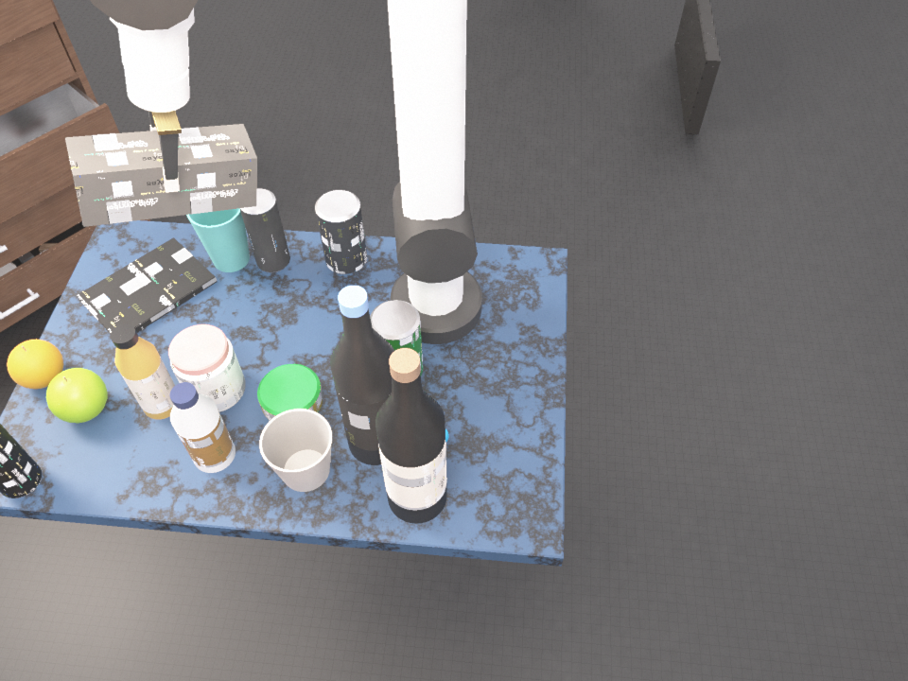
**Question:** Guess how far the box seen at x=137, y=174 is from the lens.
(a) 0.212 m (b) 0.433 m (c) 0.883 m
**Answer:** c

**Question:** Compare the depth of the can seen at x=289, y=390 and the bottle seen at x=360, y=375; which is closer to the camera?
(a) the can (b) the bottle
**Answer:** b

**Question:** Estimate the distance that separates the box seen at x=137, y=174 and the bottle seen at x=360, y=375.
(a) 0.334 m (b) 0.585 m
**Answer:** a

**Question:** Given pixel x=665, y=337 and pixel x=392, y=510, return the one closer to the camera.
(a) pixel x=665, y=337 (b) pixel x=392, y=510
**Answer:** b

**Question:** Find which of pixel x=221, y=1 and pixel x=67, y=389 lies farther from the camera.
(a) pixel x=67, y=389 (b) pixel x=221, y=1
**Answer:** b

**Question:** Would you say pixel x=347, y=411 is behind pixel x=702, y=115, depth-wise, from the camera's view?
(a) Yes (b) No
**Answer:** b

